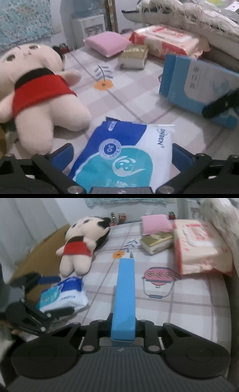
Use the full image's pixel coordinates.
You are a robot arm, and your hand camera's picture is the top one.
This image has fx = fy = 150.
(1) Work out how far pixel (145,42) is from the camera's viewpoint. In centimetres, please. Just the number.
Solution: 35.2
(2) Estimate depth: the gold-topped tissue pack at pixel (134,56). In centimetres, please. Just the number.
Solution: 31.3
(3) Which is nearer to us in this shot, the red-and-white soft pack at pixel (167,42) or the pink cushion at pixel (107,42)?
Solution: red-and-white soft pack
